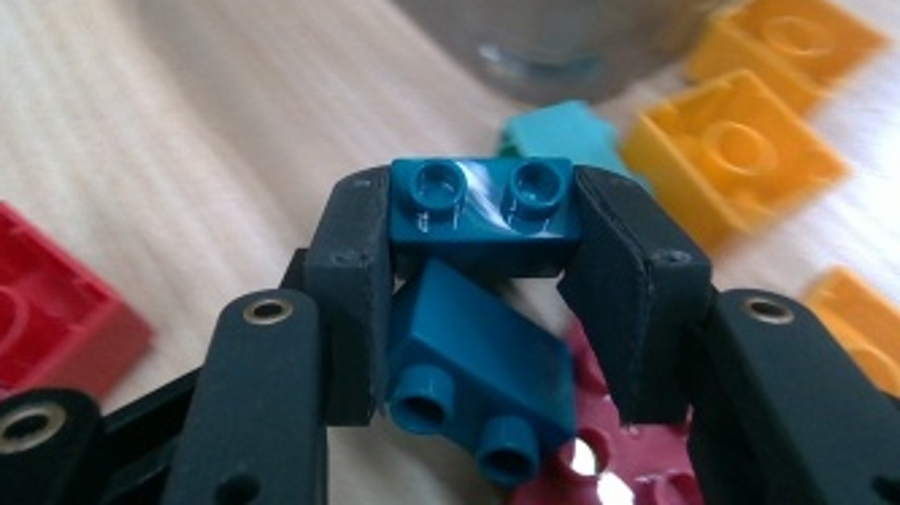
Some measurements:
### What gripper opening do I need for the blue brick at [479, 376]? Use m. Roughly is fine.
It measures about 0.03 meters.

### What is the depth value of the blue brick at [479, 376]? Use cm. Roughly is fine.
The camera is 8 centimeters from the blue brick at [479, 376].

